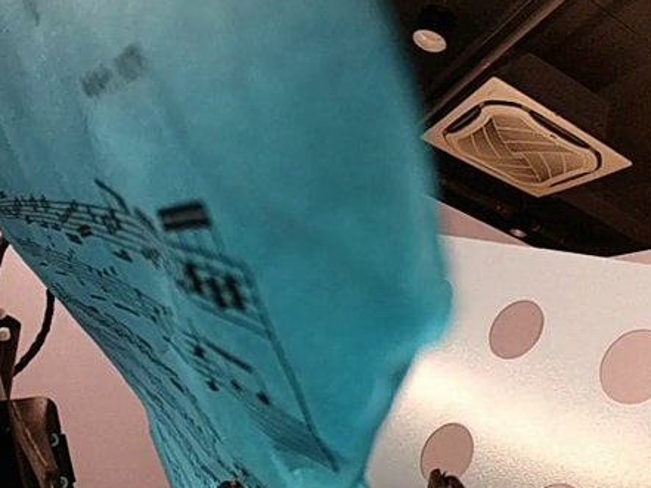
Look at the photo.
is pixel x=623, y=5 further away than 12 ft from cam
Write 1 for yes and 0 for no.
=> 0
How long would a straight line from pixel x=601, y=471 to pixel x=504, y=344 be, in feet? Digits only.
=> 0.2
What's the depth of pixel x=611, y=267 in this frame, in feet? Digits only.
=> 0.4
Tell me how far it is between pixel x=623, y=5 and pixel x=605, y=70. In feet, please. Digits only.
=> 1.7
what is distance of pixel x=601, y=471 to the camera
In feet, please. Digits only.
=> 0.3
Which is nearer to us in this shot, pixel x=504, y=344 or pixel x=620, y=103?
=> pixel x=504, y=344
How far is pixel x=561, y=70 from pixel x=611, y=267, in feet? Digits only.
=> 10.8
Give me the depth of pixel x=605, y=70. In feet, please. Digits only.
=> 9.0
